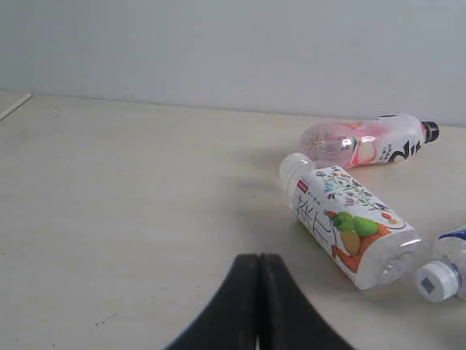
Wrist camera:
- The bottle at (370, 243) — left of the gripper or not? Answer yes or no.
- No.
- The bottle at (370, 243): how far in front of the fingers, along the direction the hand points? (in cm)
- 18.9 centimeters.
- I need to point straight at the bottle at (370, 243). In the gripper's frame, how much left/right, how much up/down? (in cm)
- Right: 9.1 centimeters, then down: 9.5 centimeters.
